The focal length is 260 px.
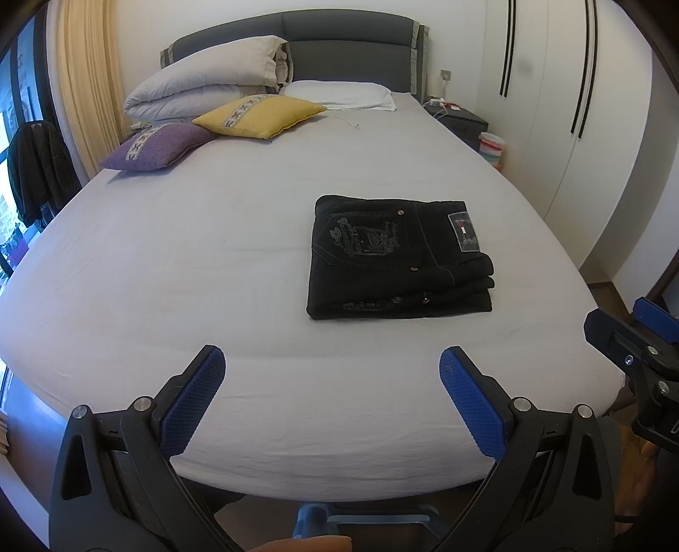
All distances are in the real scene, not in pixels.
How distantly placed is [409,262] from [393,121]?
105.9 centimetres

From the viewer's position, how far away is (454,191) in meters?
0.597

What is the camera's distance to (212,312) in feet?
1.104

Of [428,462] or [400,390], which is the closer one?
[428,462]

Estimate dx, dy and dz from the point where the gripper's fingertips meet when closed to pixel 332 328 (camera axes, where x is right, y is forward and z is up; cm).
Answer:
(-0.2, 19.5, -3.0)

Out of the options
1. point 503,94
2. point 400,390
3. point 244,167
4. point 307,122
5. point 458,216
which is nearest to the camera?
point 400,390

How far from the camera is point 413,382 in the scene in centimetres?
27.4

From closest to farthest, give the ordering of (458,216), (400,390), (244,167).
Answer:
(400,390) → (458,216) → (244,167)

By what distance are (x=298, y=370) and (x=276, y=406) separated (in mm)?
51

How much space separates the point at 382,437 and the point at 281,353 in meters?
0.151

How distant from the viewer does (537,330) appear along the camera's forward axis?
0.314 m

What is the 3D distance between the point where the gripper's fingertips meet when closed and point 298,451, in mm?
171

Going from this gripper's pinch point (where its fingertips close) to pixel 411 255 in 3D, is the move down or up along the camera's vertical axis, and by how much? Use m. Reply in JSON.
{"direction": "up", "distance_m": 0.067}

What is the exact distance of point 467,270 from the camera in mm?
360

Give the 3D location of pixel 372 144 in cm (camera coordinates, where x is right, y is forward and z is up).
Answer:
(13.6, 81.8, 46.1)

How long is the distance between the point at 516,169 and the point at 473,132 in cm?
46.7

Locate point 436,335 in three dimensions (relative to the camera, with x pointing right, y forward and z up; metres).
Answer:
(0.134, 0.318, -0.076)

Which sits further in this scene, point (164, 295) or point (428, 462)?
point (164, 295)

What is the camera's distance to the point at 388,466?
20.9cm

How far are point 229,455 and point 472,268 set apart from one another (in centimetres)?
40.5

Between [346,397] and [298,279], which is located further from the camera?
[298,279]

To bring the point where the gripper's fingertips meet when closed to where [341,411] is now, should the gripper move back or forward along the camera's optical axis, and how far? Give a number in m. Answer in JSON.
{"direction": "forward", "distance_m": 0.122}

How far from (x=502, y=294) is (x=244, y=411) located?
1.348 ft

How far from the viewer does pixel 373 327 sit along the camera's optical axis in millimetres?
327

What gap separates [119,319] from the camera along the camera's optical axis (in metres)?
0.316

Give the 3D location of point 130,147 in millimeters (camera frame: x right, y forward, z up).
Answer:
(-787, 692, 503)

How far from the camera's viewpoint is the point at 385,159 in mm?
718
